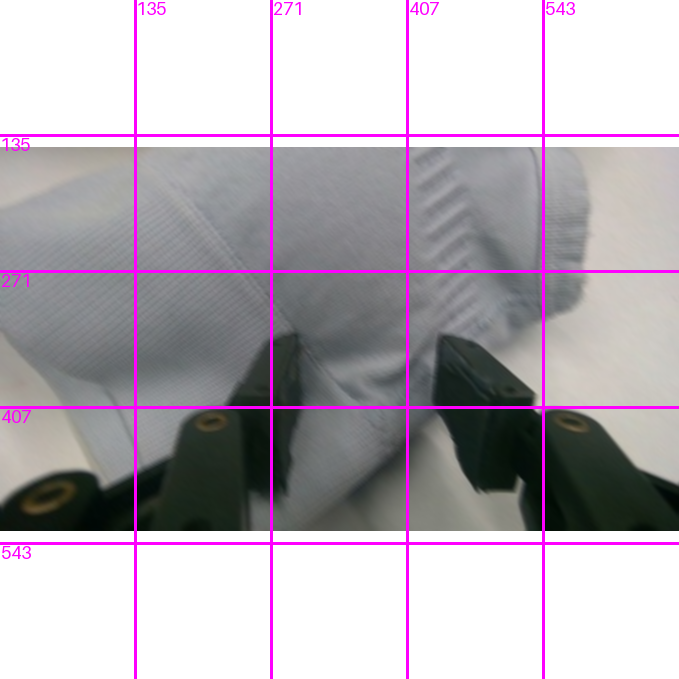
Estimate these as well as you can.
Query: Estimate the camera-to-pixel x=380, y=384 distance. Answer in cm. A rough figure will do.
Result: 10 centimeters or so.
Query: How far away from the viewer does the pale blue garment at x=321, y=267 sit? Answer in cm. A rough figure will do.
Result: Approximately 11 centimeters.
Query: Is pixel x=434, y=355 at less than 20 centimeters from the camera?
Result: Yes.
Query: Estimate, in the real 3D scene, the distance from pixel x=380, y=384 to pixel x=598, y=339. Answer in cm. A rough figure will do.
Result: ~11 centimeters
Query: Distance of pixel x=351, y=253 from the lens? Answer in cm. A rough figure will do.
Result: 11 centimeters or so.
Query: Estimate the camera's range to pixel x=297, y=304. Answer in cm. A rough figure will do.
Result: It's about 10 centimeters away.
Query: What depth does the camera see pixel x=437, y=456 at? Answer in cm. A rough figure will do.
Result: I'd estimate 12 centimeters.
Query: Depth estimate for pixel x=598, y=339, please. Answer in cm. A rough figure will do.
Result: It's roughly 14 centimeters from the lens.
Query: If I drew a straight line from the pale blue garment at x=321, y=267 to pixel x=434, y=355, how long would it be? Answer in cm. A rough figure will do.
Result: ~4 centimeters
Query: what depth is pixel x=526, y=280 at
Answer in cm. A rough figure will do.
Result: Maybe 12 centimeters.
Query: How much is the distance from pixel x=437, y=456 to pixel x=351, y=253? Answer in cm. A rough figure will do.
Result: I get 7 centimeters.
